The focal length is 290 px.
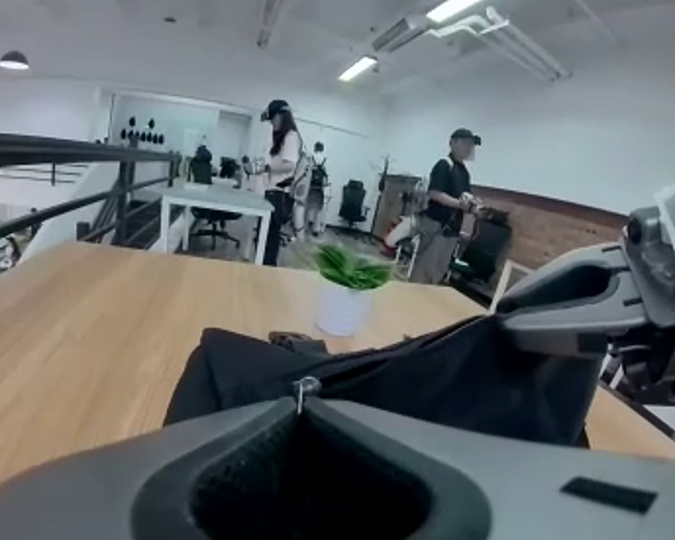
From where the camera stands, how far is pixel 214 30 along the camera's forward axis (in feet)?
14.391

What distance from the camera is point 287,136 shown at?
2233 mm

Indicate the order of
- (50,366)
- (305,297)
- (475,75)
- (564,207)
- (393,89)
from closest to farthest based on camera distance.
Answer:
(50,366)
(305,297)
(564,207)
(475,75)
(393,89)

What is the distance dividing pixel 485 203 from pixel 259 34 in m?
4.556

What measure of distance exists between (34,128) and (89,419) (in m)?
6.626

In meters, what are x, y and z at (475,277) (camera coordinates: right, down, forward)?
(1.608, 0.097, 3.360)

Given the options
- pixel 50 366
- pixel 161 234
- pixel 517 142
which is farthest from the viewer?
pixel 517 142

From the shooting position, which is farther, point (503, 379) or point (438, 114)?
point (438, 114)

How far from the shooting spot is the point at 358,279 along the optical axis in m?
0.464

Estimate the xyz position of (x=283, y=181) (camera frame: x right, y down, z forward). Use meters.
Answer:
(-0.431, -0.724, 2.320)

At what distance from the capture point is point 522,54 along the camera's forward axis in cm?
239.2

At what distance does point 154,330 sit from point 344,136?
589.0 centimetres

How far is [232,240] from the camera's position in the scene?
3.530 meters

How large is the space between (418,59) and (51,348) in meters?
5.200

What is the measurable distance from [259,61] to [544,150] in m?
5.011

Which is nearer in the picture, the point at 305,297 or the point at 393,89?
the point at 305,297

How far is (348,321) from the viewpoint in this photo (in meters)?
0.504

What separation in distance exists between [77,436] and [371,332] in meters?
0.477

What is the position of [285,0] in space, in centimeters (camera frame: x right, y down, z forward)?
(-58.4, -365.0, 310.9)

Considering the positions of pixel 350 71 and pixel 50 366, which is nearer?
pixel 50 366

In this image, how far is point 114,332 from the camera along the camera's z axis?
1.140 feet

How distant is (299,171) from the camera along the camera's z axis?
7.780 feet

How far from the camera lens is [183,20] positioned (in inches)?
153.20
